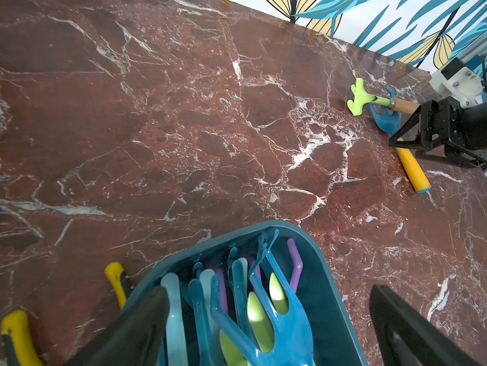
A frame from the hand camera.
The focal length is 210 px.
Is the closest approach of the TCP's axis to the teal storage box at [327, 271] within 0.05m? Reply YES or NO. NO
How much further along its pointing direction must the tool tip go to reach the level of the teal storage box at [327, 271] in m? Around 0.07m forward.
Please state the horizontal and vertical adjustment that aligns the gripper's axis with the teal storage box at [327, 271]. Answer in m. Move the gripper 0.05m right and 0.07m down.
